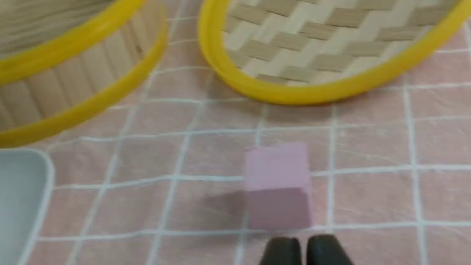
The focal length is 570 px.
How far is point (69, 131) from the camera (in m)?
0.409
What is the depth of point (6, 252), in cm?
32.6
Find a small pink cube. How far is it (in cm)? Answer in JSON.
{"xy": [277, 164], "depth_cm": 30.4}
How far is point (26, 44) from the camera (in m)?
0.458
